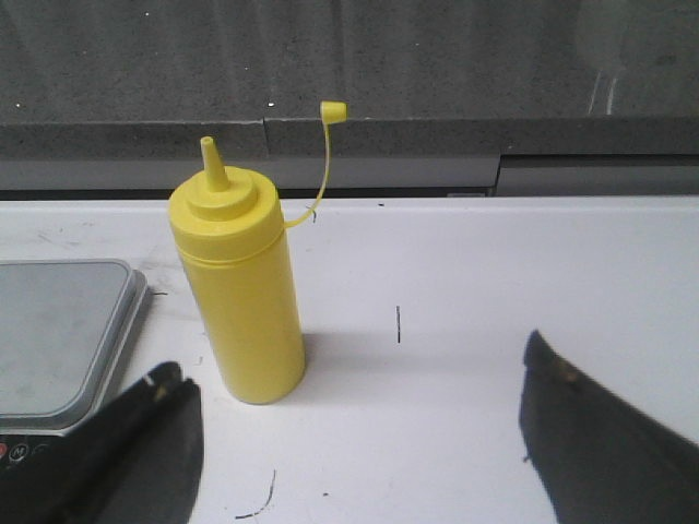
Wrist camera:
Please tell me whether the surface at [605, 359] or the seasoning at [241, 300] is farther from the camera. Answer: the surface at [605, 359]
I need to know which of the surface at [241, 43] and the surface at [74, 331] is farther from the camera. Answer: the surface at [241, 43]
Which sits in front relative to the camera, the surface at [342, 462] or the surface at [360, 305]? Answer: the surface at [342, 462]
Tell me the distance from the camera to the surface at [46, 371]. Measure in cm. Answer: 37.2 centimetres
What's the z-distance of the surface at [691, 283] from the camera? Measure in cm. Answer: 46.1 centimetres
